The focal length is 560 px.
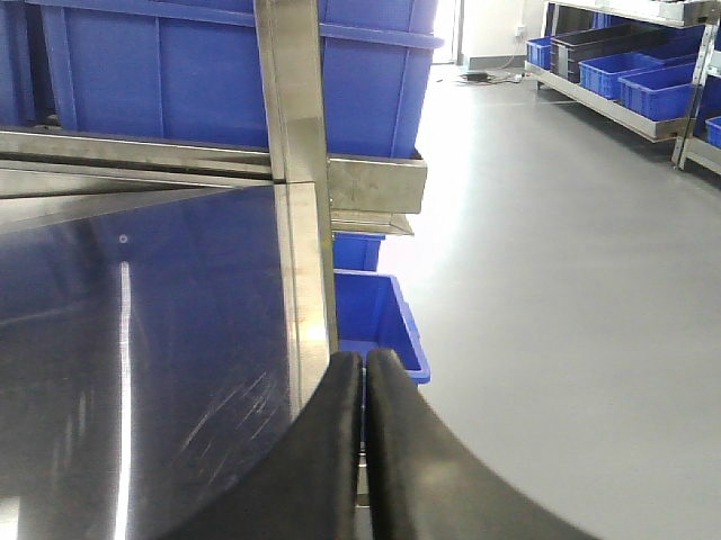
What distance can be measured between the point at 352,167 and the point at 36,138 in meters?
0.367

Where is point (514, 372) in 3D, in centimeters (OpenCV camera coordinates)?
(41.3, 32.5, 150.6)

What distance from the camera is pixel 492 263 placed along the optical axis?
6.672ft

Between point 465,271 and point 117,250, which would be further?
point 465,271

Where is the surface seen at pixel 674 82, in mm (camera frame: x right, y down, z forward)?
(1727, -938, 3102)

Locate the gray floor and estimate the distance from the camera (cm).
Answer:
[541, 281], 191.5 cm

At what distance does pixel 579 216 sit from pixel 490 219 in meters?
0.375

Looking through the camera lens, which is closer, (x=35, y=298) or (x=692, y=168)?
(x=35, y=298)

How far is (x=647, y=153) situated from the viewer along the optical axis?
10.034ft

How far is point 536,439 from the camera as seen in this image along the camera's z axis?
4.264ft

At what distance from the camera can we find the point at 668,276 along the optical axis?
1930 mm

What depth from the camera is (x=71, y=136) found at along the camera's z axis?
65.5 cm

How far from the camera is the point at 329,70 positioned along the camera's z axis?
687mm

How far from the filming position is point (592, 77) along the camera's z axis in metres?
3.416

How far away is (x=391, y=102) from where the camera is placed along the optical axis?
71.7cm

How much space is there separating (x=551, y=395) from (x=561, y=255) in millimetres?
786

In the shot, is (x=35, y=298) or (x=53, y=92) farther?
(x=53, y=92)

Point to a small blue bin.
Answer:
(376,311)

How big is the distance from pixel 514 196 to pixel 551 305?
0.915 metres
